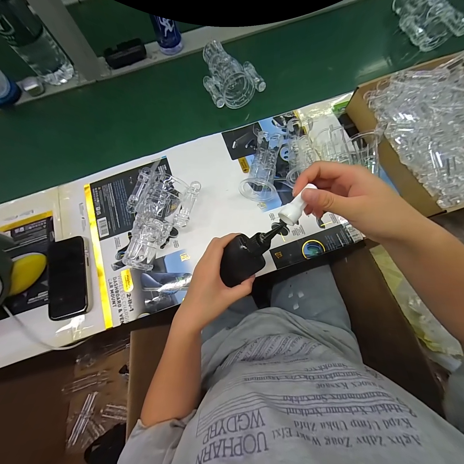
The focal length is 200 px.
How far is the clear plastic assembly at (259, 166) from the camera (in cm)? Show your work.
Edges: (267, 132), (254, 201)
Physical size ≈ 14.6 cm
Size in pixels = √((267 − 254)² + (201 − 132)²) = 70 px
Depth = focal length × physical size / size in pixels = 200 × 14.6 / 70 = 41.7 cm
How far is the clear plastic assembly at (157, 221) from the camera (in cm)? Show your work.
Edges: (172, 175), (134, 268)
Physical size ≈ 19.3 cm
Size in pixels = √((172 − 134)² + (268 − 175)²) = 100 px
Depth = focal length × physical size / size in pixels = 200 × 19.3 / 100 = 38.6 cm
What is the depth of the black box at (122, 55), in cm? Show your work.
Edges: (106, 61), (145, 46)
Physical size ≈ 11.7 cm
Size in pixels = √((145 − 106)² + (61 − 46)²) = 42 px
Depth = focal length × physical size / size in pixels = 200 × 11.7 / 42 = 55.7 cm
